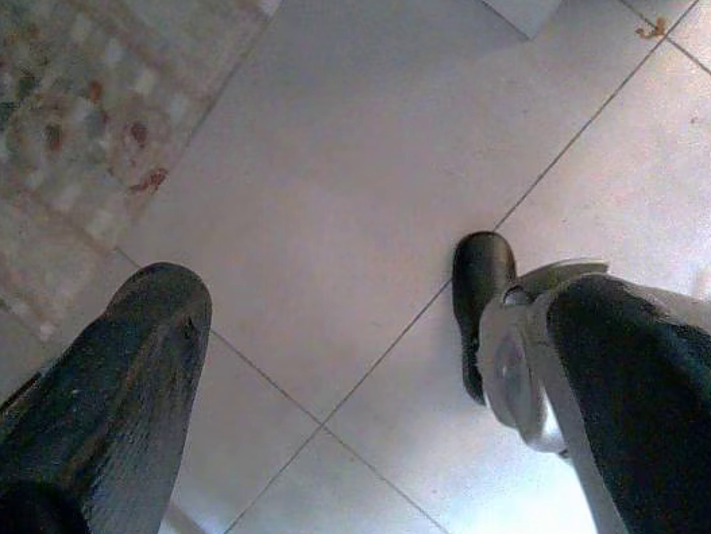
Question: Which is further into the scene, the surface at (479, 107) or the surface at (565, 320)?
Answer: surface at (479, 107)

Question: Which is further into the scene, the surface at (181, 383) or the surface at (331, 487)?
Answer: surface at (331, 487)

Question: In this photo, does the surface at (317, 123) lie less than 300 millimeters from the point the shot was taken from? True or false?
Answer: false

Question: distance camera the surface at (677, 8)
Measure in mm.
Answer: 575

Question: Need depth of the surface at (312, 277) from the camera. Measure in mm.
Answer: 641

